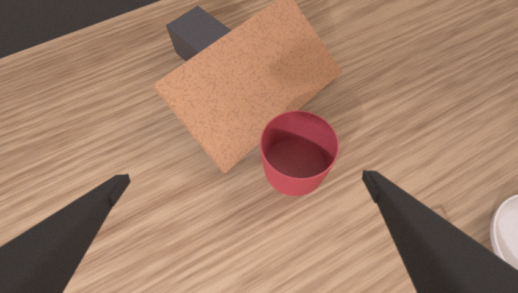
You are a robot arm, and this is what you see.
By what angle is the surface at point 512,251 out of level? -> ~0°
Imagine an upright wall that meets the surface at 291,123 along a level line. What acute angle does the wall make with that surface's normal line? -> ~87°
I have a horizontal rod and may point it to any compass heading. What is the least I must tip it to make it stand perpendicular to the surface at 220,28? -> ~90°
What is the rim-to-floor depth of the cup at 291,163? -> ~2 inches
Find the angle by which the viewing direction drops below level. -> ~62°
